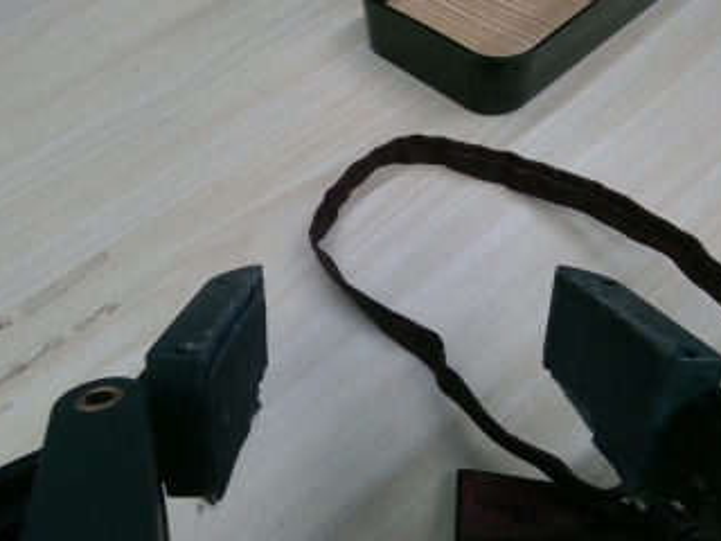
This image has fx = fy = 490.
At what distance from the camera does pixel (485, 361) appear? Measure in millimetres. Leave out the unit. 163
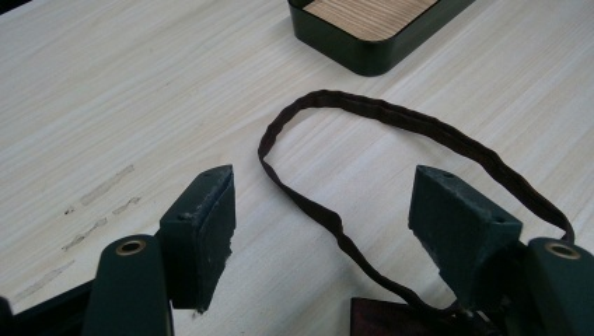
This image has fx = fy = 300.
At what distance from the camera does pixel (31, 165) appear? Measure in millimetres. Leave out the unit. 217
